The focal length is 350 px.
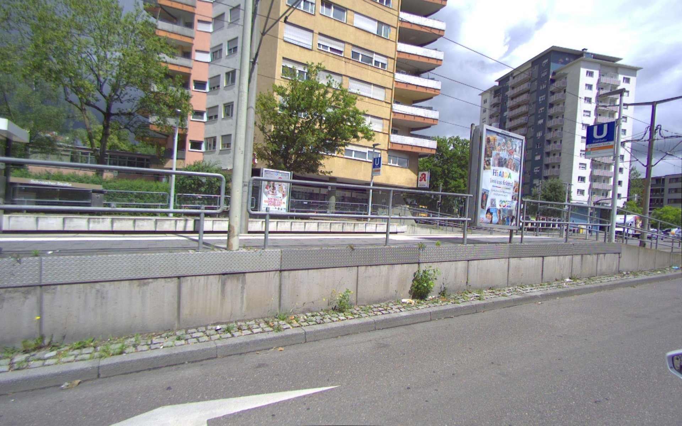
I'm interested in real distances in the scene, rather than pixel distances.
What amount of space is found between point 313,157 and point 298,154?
3.35 ft

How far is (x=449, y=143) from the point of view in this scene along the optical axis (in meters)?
43.9

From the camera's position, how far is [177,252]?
12.9ft

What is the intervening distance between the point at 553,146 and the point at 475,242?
87024mm

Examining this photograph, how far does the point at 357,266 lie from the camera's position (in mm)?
5180

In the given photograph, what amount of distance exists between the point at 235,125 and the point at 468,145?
14.4ft

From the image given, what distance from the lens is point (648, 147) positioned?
78.2 ft

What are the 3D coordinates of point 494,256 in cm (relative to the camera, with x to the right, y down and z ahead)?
(295, 76, 682)

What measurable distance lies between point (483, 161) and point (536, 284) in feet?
9.01

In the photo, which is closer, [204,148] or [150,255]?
[150,255]

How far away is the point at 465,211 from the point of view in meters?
6.73

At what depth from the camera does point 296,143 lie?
75.2 ft

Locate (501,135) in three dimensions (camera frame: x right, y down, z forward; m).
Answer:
(3.11, -1.51, 6.90)

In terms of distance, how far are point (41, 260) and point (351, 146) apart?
1130 inches

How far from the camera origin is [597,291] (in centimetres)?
739

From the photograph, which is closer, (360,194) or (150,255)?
(150,255)

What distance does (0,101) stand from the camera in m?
26.5

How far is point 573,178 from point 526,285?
83.8 meters

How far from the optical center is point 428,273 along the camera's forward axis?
19.3 feet

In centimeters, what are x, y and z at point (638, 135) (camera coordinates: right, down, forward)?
(2051, -535, 2436)

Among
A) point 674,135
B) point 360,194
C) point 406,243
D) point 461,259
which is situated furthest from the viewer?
point 360,194

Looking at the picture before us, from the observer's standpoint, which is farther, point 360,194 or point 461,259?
point 360,194

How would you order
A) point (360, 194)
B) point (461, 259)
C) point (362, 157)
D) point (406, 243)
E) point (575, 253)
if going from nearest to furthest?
point (406, 243) → point (461, 259) → point (575, 253) → point (362, 157) → point (360, 194)
